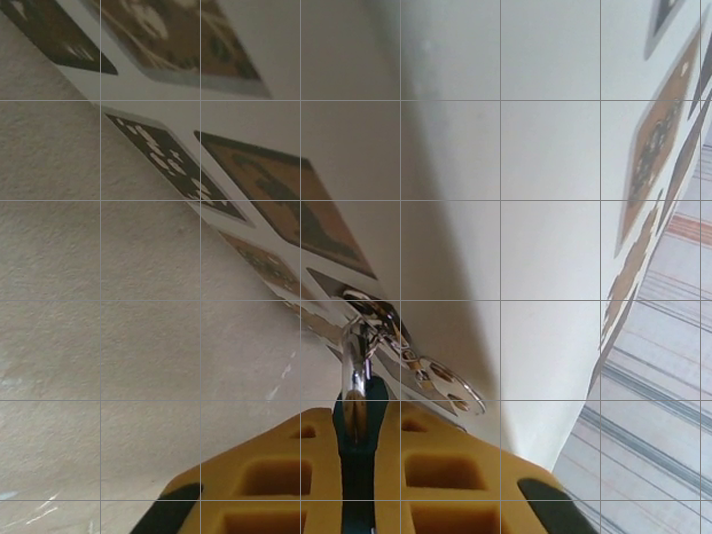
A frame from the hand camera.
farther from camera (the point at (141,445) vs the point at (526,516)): point at (141,445)
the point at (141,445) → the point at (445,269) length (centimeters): 14.2
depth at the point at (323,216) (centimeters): 7.0
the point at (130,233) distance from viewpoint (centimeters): 12.1
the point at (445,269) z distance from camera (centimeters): 6.1
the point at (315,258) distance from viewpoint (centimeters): 8.7
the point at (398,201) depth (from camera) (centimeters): 5.5
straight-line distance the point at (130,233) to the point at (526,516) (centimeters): 11.3
